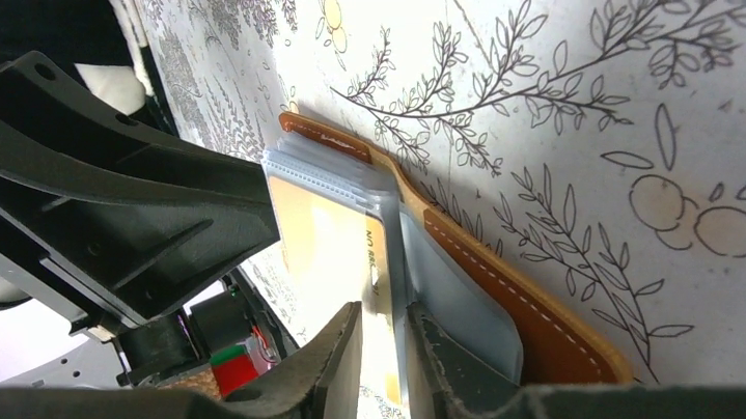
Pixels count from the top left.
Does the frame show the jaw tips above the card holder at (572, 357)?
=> Yes
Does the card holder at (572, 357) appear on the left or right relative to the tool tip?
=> Right
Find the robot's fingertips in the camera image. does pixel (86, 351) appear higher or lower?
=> Lower
